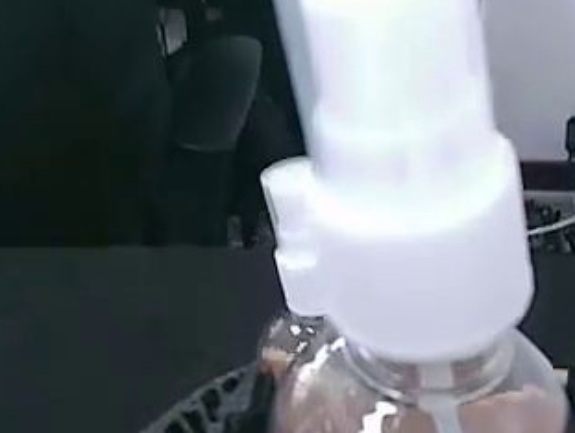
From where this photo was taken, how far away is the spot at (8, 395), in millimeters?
Maybe 347 millimeters.

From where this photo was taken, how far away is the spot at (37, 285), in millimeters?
Maybe 401 millimeters.

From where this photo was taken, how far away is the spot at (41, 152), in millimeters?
Maybe 658 millimeters.

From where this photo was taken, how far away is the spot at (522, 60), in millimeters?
Maybe 1418 millimeters.

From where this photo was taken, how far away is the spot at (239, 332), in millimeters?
Maybe 368 millimeters.

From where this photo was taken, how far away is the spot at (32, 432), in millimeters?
Maybe 331 millimeters.

